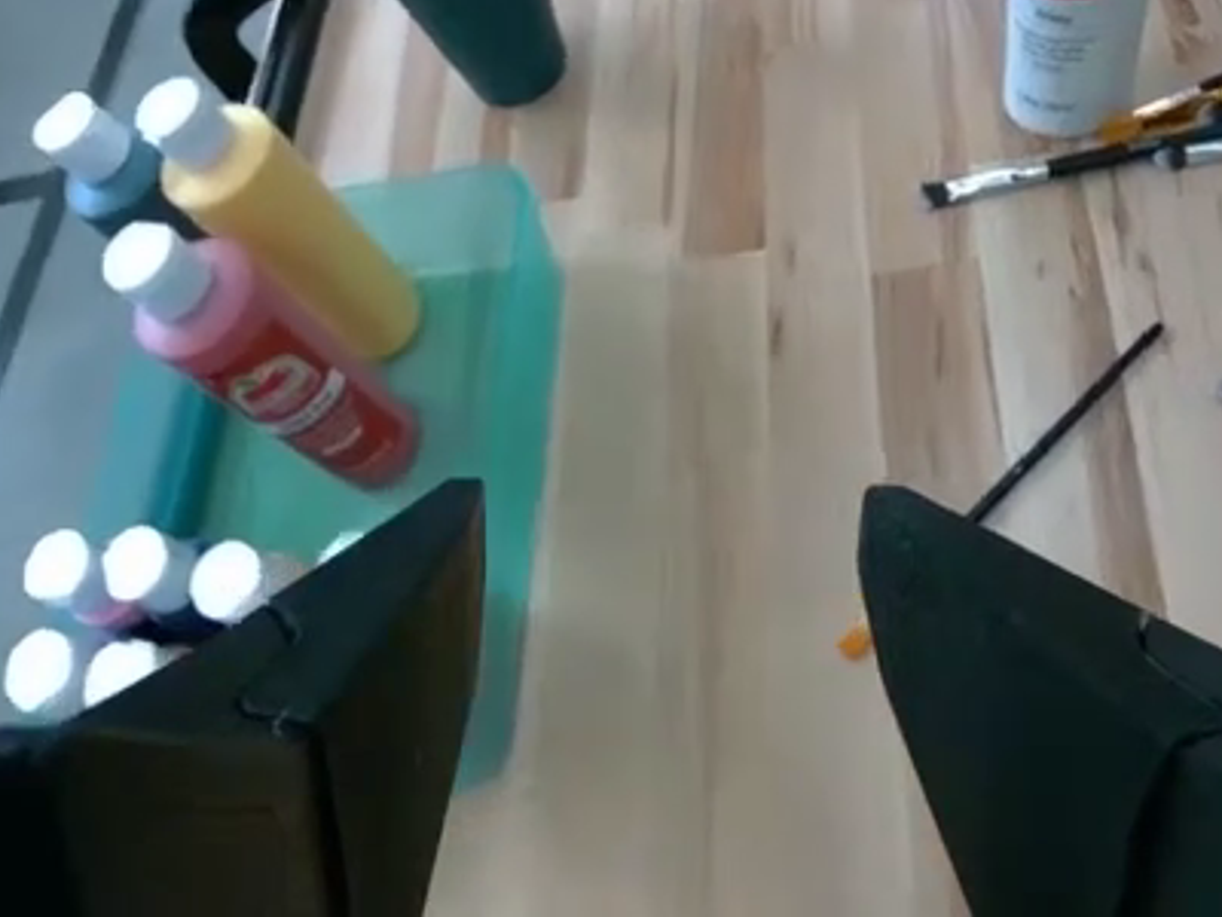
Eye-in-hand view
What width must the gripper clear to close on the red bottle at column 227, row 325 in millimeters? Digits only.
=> 42
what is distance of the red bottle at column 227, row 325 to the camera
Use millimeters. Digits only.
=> 333
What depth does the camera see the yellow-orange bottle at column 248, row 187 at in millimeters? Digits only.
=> 369
